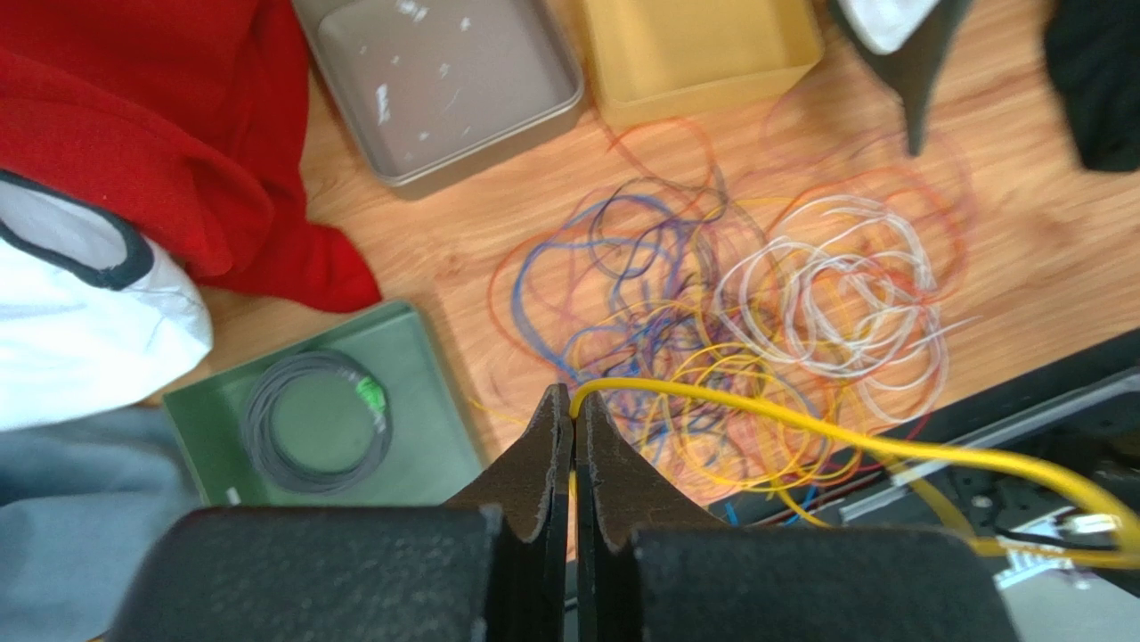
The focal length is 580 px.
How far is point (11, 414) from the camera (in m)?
0.41
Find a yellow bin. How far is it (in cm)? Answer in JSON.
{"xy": [690, 56], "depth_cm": 51.8}
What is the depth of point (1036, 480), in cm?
50.0
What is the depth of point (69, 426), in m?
0.44
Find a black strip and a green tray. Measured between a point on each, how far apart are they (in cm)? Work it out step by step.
Black strip: at (117, 277), depth ≈ 26.9 cm
Green tray: at (433, 462), depth ≈ 49.5 cm
Difference across the image ≈ 16.7 cm
Depth difference = 49.5 - 26.9 = 22.6 cm
Straight-line distance = √(difference across the image² + depth difference²) = √(16.7² + 22.6²) = 28.1 cm
